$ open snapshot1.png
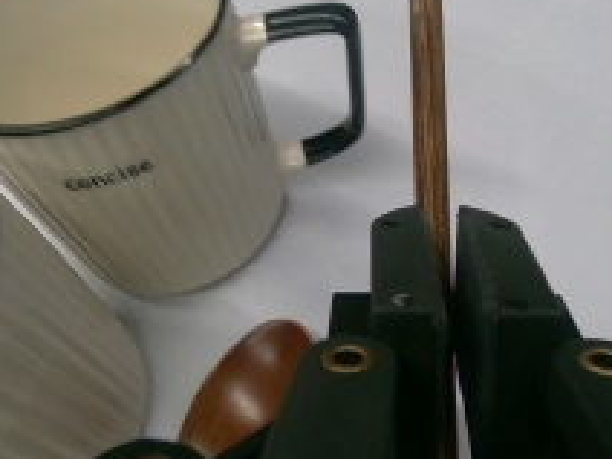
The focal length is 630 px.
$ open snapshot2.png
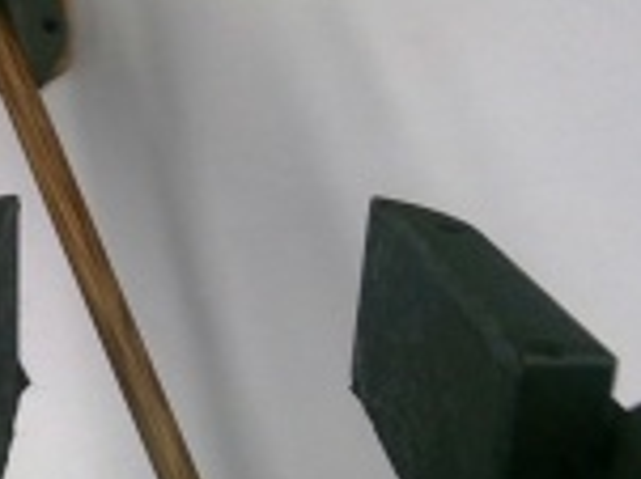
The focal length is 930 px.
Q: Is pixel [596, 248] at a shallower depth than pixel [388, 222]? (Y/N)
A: N.
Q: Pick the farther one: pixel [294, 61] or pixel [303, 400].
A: The more distant is pixel [294, 61].
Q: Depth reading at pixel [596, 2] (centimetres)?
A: Roughly 33.0 centimeters.
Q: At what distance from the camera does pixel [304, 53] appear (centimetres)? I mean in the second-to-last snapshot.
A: 30.8 centimeters from the camera.
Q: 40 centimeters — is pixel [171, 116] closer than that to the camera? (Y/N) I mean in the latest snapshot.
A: Y.
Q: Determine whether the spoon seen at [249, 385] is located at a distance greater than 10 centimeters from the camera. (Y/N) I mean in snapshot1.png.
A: Y.
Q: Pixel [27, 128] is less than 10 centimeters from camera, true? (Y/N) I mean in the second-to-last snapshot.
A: N.
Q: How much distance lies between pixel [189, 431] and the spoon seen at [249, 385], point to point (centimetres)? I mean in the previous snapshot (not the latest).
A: Estimated: 2.3 centimeters.
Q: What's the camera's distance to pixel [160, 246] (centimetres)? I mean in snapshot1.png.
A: 21.0 centimeters or so.
